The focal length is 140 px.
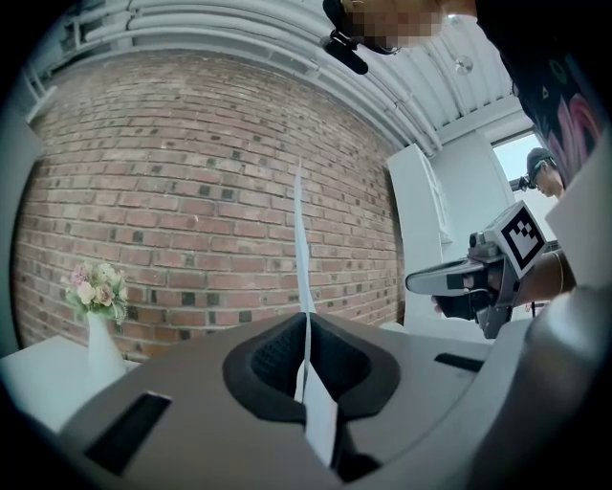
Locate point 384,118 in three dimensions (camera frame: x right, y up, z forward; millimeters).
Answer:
(914, 1410, 1213)

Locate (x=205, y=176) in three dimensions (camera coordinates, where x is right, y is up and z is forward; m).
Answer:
(-0.359, 0.240, 0.440)

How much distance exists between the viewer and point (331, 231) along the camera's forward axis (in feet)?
2.225

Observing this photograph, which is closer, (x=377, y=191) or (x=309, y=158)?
(x=309, y=158)

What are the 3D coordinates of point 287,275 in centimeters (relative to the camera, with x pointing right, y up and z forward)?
(-6.4, -12.4, 53.8)

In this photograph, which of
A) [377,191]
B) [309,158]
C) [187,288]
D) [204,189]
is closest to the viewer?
[187,288]

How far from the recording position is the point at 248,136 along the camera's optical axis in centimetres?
54.3

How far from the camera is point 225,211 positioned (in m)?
0.462

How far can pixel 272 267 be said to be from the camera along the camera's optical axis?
1.684 feet

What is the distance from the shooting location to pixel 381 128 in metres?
1.357

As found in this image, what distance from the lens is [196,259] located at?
1.299ft

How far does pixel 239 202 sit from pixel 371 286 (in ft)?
2.595

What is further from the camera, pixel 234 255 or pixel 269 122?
pixel 269 122

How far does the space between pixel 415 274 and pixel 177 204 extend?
2.097ft

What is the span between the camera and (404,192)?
2.972ft

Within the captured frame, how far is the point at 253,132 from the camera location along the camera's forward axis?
0.559 meters

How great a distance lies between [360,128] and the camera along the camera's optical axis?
1.073 m

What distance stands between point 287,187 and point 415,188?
35.07 inches

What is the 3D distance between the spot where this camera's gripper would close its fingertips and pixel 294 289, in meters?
0.453

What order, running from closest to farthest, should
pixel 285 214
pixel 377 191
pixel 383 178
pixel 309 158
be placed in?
1. pixel 285 214
2. pixel 309 158
3. pixel 377 191
4. pixel 383 178

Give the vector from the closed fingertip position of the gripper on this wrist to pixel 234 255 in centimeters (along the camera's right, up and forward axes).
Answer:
(-24.1, 1.1, 34.9)

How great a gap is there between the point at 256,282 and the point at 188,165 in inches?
19.78

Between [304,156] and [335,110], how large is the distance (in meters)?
0.760

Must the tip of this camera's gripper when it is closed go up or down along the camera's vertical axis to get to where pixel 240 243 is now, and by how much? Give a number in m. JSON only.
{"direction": "up", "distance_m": 0.050}

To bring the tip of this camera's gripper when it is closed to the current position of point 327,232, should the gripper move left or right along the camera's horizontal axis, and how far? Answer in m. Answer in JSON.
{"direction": "right", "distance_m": 0.101}

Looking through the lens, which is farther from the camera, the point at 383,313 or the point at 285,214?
the point at 383,313

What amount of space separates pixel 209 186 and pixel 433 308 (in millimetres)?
1299
